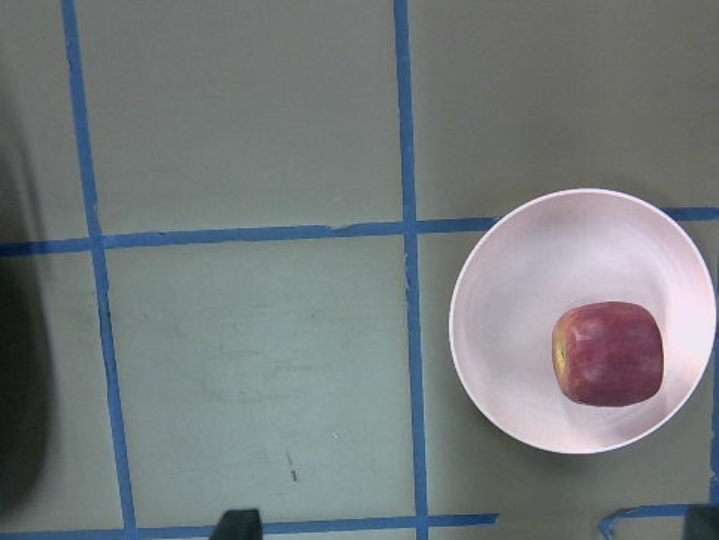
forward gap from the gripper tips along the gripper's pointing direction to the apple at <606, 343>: 31.1 cm
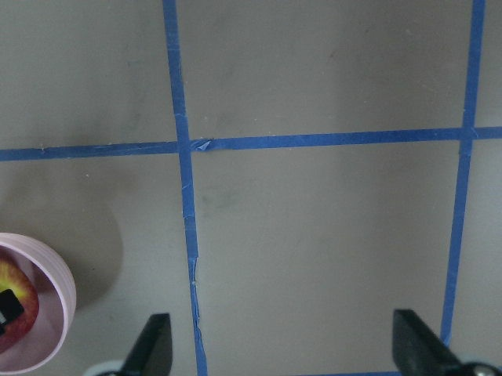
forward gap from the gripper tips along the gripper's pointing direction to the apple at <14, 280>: 11.4 cm
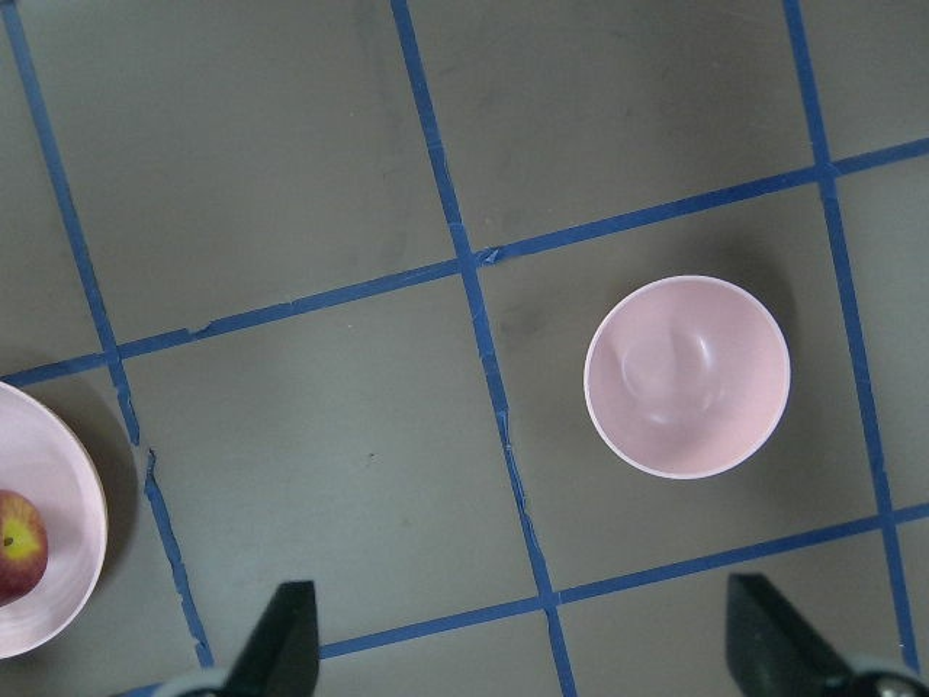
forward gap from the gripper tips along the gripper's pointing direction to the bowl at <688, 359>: 28.1 cm
